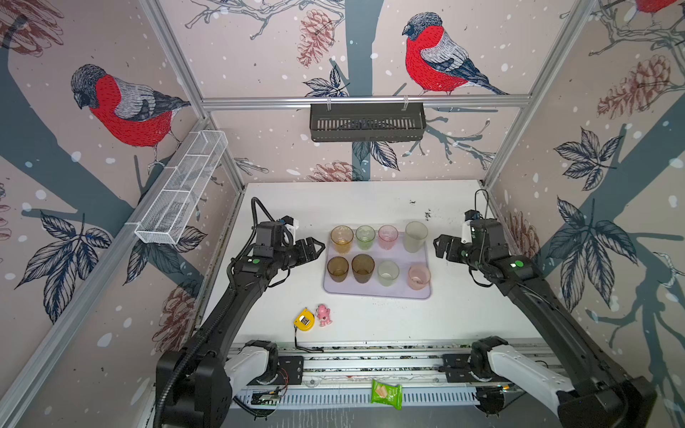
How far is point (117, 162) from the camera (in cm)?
63.2
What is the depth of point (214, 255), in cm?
105.0
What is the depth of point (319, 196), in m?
1.240
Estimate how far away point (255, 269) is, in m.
0.569
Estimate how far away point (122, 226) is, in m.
0.633
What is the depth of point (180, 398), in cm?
40.1
